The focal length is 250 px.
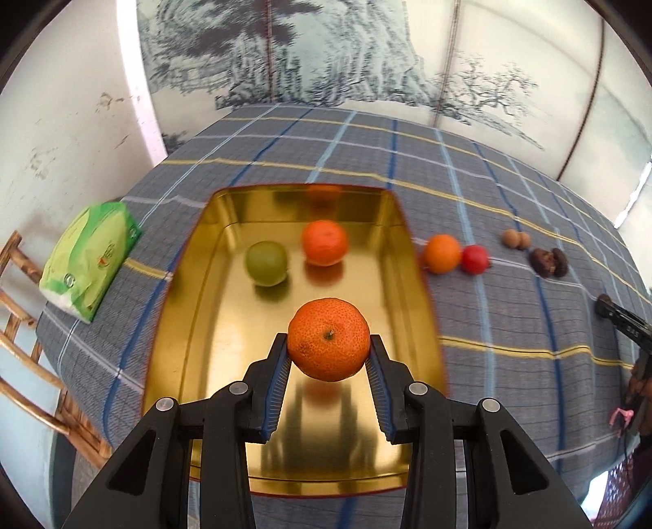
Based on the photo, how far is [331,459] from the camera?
0.135m

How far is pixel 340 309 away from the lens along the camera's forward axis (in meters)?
0.117

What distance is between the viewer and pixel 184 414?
0.214 ft

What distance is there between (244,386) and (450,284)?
21.2 cm

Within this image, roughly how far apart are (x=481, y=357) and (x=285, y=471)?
7.11 inches

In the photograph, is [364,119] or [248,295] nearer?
[248,295]

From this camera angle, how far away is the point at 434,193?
12.49 inches

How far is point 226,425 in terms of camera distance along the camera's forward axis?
2.30 inches

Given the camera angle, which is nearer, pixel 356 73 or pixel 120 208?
pixel 120 208

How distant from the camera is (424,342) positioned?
0.159 m

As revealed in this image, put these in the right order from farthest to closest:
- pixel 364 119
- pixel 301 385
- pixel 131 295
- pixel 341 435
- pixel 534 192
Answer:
pixel 364 119, pixel 534 192, pixel 131 295, pixel 301 385, pixel 341 435

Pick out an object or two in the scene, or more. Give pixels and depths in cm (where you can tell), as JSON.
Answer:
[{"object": "orange fruit", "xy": [441, 253], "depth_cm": 21.1}, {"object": "tangerine", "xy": [328, 339], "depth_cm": 10.7}, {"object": "small red fruit", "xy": [475, 259], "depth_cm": 21.8}, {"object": "gold tin tray", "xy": [192, 285], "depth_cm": 18.5}, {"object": "wooden chair", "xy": [30, 363]}, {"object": "green tissue pack", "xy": [92, 261]}]

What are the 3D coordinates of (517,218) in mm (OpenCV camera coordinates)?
(302, -91, 306)

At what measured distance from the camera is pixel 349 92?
1.895 ft

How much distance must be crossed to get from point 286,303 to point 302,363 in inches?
4.02

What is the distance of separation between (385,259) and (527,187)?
1.453ft

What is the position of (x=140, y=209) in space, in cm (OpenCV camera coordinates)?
(-27.0, -9.6, 28.0)

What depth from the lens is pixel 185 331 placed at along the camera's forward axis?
0.170 metres
